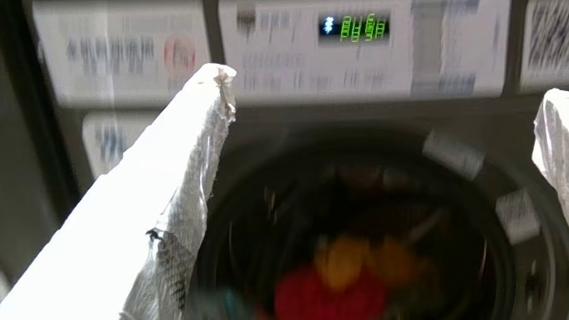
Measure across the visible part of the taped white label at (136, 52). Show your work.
True size ~ 16.7 cm
Edge pixels: (44, 55), (208, 50)
Size in the image = sqrt((208 - 44)**2 + (55 - 50)**2) = 164 px
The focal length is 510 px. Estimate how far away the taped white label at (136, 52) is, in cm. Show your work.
Distance from the camera = focal length * true size / size in the image = 510 * 16.7 / 164 = 51.9 cm
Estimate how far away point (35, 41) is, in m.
0.496
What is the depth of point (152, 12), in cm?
47.0
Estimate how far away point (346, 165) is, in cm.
56.1
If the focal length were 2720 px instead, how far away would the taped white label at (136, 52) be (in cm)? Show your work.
Distance from the camera = focal length * true size / size in the image = 2720 * 16.7 / 164 = 277.0 cm
